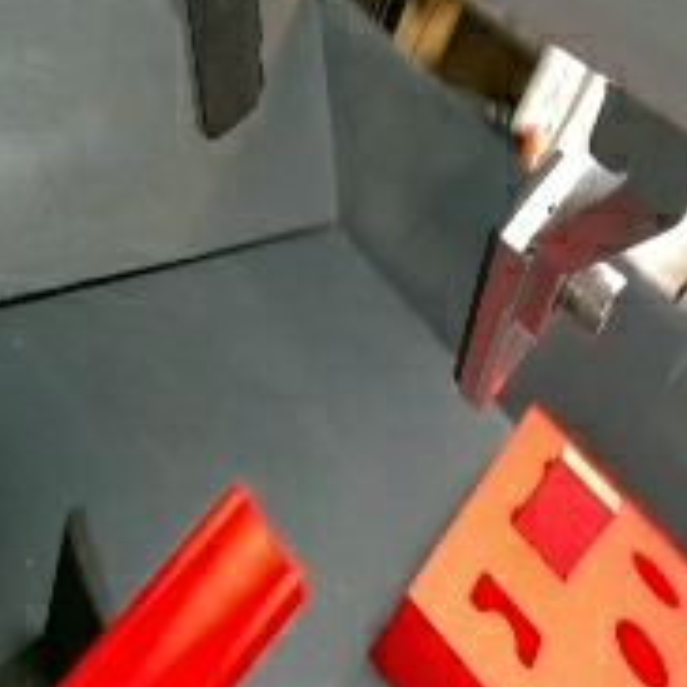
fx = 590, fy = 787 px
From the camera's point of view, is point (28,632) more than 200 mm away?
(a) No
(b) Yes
b
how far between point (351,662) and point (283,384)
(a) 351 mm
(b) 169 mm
b
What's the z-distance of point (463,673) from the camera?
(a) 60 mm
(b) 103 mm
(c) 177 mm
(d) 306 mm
d
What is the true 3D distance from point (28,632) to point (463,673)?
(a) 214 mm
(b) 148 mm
a
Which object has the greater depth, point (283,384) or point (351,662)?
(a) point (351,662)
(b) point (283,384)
b
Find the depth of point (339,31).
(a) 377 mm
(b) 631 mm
b
